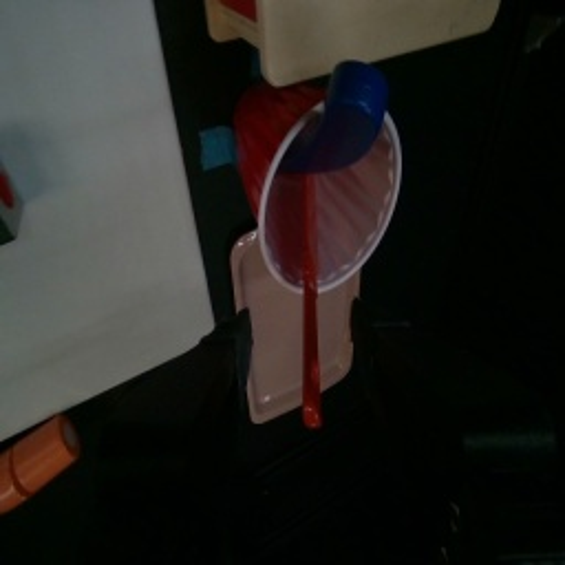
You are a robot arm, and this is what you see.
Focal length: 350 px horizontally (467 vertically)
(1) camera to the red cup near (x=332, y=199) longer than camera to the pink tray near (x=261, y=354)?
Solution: No
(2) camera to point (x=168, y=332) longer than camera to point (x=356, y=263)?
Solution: Yes
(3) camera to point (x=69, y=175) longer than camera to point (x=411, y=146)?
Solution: No
